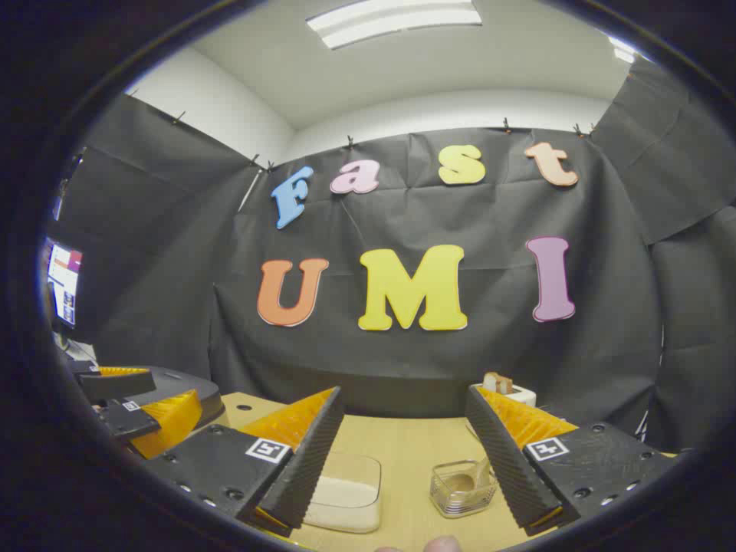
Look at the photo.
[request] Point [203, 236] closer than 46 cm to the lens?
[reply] no
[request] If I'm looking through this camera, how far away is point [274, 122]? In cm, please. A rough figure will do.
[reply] 212 cm
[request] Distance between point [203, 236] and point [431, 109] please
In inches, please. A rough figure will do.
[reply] 91 in
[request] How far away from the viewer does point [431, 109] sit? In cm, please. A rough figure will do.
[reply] 192 cm
